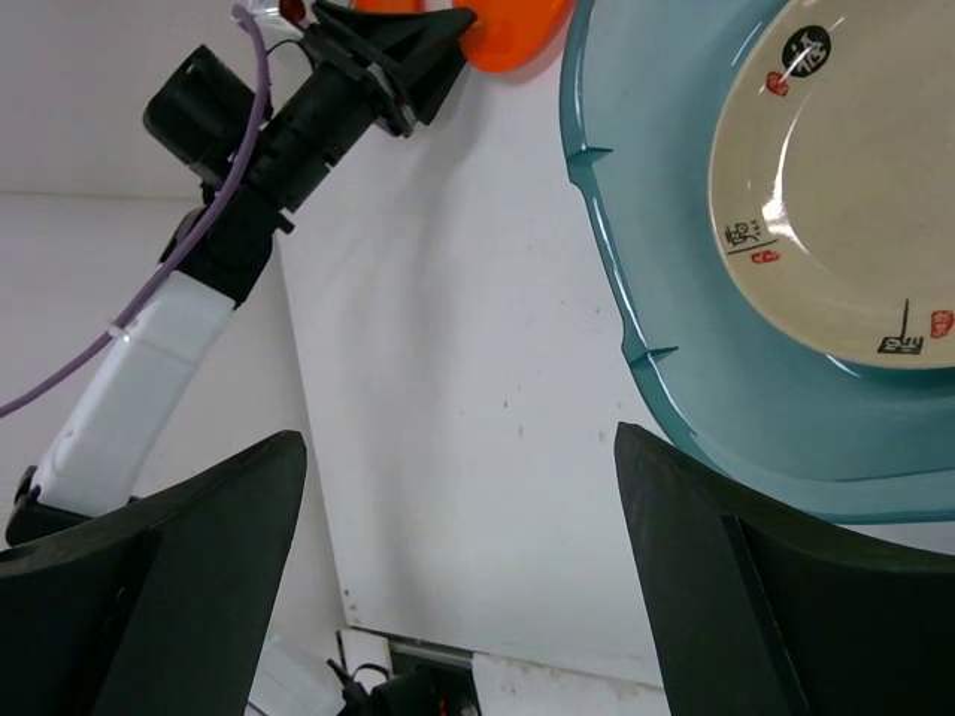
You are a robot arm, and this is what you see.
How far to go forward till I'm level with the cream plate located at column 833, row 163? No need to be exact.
That'd be 119 mm.
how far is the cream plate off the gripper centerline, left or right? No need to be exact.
Best guess: 140 mm right.
